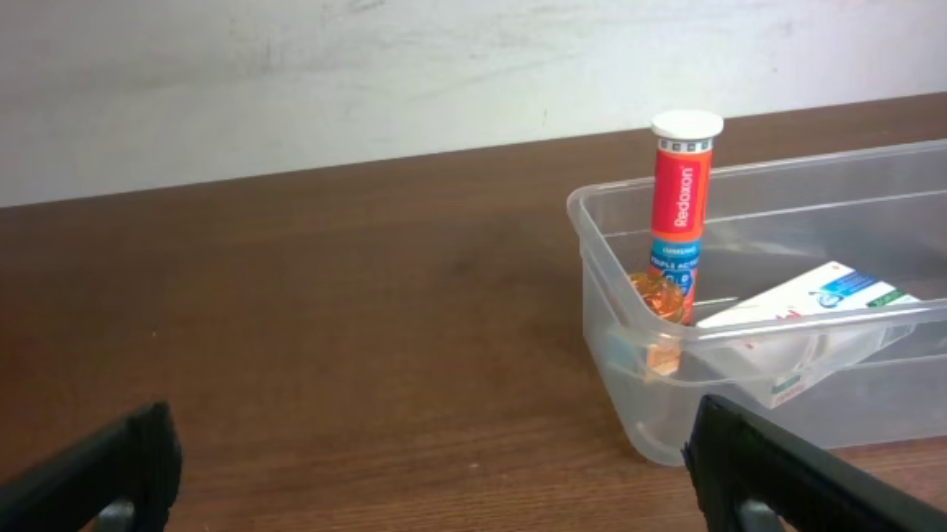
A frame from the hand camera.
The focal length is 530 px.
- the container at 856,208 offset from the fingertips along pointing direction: 23.4cm.
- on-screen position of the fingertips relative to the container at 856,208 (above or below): Below.
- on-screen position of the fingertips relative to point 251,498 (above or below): Above.
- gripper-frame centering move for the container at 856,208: Right 26.2cm, down 5.5cm.
